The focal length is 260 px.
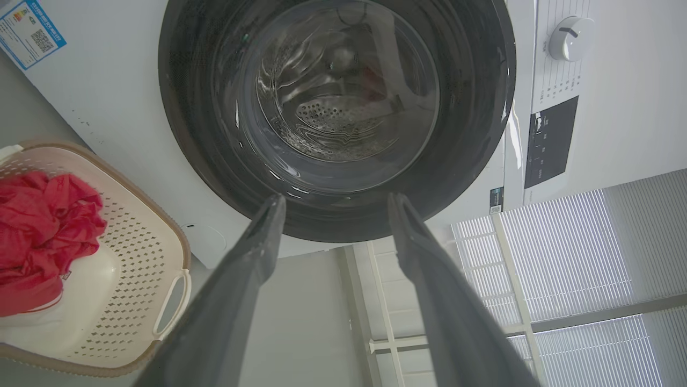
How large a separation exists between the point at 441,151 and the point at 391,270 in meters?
1.742

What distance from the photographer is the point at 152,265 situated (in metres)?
0.479

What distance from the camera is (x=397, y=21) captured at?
13.86 inches

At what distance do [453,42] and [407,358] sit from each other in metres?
2.139

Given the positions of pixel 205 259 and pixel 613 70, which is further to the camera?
pixel 205 259

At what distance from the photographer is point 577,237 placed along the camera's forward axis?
159.4 centimetres

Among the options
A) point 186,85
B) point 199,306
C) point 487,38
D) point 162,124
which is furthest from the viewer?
point 162,124

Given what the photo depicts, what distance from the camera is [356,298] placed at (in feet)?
6.269

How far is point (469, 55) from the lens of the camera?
0.332 metres

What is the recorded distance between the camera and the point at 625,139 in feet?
1.543

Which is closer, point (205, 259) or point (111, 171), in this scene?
point (111, 171)

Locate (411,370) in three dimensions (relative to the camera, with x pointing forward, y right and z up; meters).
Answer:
(1.863, 0.510, -1.319)

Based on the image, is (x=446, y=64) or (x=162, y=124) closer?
(x=446, y=64)

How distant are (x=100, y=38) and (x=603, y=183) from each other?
0.923 m

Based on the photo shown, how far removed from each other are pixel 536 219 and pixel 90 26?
2148mm

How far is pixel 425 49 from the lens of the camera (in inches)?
14.15

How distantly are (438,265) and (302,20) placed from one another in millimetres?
404

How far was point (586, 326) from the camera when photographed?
1.515 m

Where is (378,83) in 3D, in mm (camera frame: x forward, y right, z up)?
(425, 61, 166)

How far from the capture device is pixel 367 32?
1.233 feet

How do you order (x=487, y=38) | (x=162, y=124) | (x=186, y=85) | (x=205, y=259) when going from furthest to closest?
(x=205, y=259) → (x=162, y=124) → (x=186, y=85) → (x=487, y=38)

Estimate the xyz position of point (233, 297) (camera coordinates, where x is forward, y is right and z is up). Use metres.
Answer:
(0.067, -0.027, -0.028)

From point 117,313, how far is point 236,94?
415mm
